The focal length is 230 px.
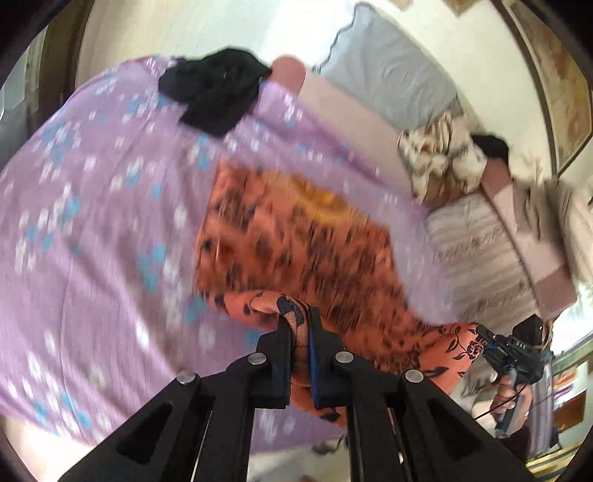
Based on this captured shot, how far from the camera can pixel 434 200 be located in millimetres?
874

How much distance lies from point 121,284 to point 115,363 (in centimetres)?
8.8

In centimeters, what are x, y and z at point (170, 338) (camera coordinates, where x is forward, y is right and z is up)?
(20.4, -13.3, -8.9)

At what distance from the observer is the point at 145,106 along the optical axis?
34.7cm

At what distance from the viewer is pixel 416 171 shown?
2.486 feet

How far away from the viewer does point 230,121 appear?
44.4 centimetres

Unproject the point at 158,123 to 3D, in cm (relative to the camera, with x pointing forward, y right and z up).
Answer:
(34.9, -28.4, 27.1)

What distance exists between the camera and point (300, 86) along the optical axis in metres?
0.535

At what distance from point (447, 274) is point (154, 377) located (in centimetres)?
93.8

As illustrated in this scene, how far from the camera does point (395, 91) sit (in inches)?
24.72

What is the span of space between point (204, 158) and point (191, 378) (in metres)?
0.401

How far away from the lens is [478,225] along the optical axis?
2.535ft

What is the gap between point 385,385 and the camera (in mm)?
62

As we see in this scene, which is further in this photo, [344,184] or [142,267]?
[344,184]

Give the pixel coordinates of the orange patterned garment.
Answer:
[297,237]

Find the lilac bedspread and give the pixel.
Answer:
[92, 208]

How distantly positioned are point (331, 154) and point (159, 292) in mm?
610

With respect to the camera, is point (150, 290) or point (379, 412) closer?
point (379, 412)

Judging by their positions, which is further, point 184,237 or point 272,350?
point 184,237
